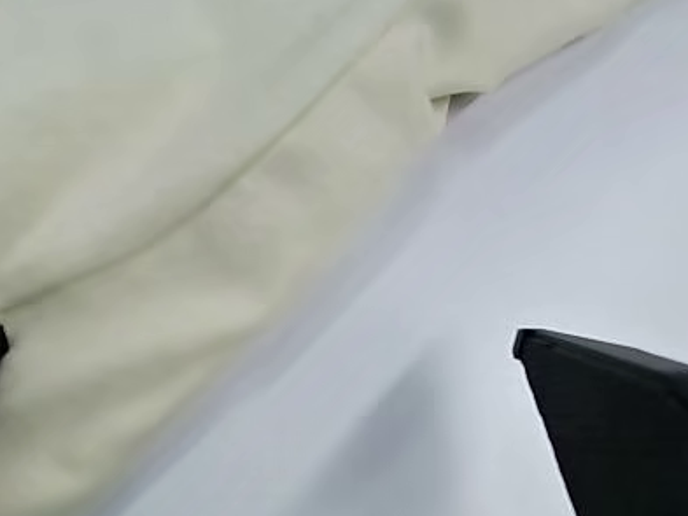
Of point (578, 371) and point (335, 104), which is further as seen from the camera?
point (335, 104)

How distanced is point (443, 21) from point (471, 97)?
0.071 ft

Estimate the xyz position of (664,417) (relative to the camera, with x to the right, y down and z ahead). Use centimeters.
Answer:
(3.8, 1.9, 6.8)

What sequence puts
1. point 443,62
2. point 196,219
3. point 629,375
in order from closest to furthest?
1. point 629,375
2. point 196,219
3. point 443,62

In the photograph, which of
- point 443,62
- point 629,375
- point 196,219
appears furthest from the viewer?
point 443,62

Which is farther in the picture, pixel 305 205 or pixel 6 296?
pixel 305 205

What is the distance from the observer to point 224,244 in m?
0.104

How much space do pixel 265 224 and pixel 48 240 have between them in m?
0.042

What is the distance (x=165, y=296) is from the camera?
9.8 centimetres

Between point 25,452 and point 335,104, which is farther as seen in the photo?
point 335,104

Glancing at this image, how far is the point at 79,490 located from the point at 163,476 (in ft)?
0.081

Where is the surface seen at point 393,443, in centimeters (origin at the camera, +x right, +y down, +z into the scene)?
(1.1, 4.2, 12.1)

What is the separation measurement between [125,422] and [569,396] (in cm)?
7.6

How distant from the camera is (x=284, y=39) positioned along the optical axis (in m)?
0.122

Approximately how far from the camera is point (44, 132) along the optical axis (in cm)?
9.3

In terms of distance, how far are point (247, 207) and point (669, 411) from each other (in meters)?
0.076

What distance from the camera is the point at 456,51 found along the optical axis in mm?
142

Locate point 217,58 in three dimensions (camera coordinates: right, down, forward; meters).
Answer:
(-0.027, -0.043, 0.115)

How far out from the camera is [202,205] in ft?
0.339

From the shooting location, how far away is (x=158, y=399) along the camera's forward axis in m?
0.093

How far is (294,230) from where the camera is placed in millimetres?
113

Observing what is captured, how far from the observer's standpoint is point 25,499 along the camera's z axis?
80 millimetres

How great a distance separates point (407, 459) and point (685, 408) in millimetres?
66
